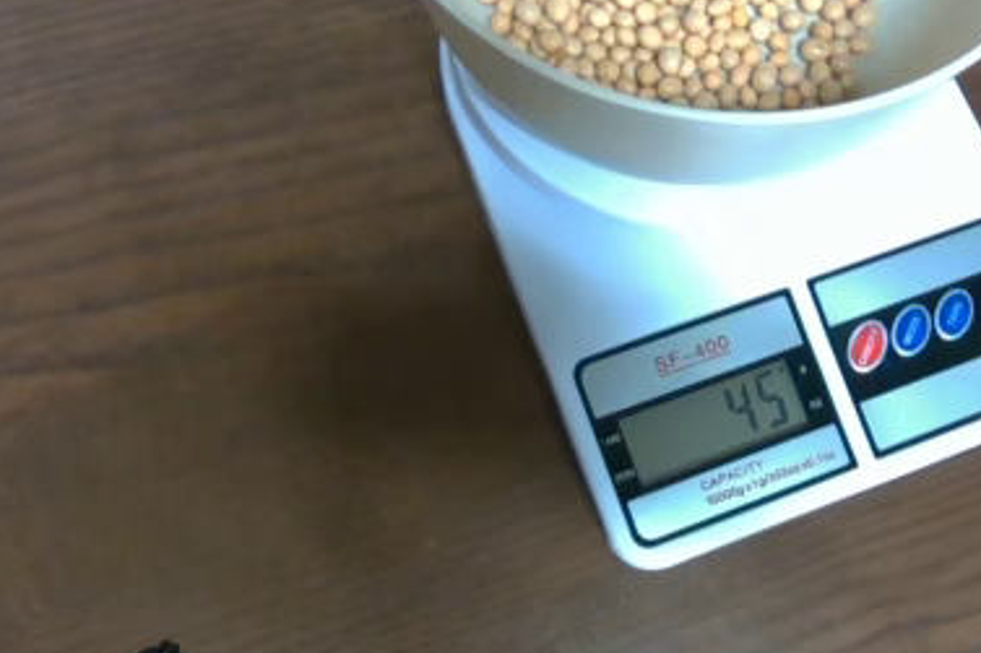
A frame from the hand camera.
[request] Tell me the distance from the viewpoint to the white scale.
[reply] 244 mm
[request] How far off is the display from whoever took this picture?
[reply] 240 mm
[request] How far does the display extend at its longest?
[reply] 51 mm
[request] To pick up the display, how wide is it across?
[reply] 19 mm
